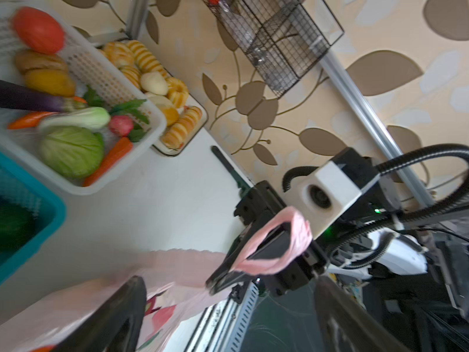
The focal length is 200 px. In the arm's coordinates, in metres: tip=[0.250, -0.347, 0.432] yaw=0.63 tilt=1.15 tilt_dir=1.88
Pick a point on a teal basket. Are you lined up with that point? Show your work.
Teal basket: at (11, 180)
Going straight down, the gripper lands at: (102, 308)
Gap right in the picture: about -0.182 m
Gap up in the picture: about 0.154 m
Picture right, in the arm's axes = (cos(yaw), sin(yaw)) = (cos(0.63), sin(0.63)) = (0.808, 0.589)
Picture up, in the arm's axes = (-sin(yaw), cos(yaw)) = (-0.589, 0.808)
Move = gap right * picture right + gap up * picture up = -0.182 * (0.808, 0.589) + 0.154 * (-0.589, 0.808) = (-0.238, 0.017) m
Goal = tip + move = (0.250, -0.347) + (-0.238, 0.017) = (0.012, -0.330) m
Length of the move = sqrt((-0.238)^2 + 0.017^2) = 0.239 m
Lined up (within 0.02 m)? 0.239 >= 0.02, so no
